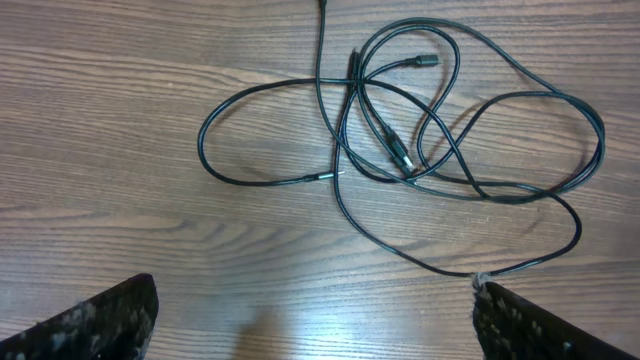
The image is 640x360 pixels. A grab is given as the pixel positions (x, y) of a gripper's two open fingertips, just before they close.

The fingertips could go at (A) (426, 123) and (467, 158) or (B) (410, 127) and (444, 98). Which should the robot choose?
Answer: B

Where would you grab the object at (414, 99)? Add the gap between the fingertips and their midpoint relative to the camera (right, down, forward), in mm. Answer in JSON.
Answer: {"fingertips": [[433, 144], [454, 127]], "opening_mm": 29, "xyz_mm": [131, -48, 345]}

